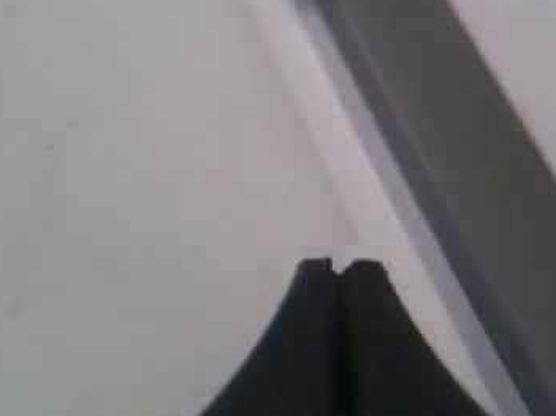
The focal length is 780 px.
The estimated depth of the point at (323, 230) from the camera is 15 in.
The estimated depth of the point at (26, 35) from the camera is 17 in.
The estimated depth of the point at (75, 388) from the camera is 14 in.
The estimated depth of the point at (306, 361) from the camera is 3 in.
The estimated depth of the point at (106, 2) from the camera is 17 in.
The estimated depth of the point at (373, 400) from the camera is 3 in.
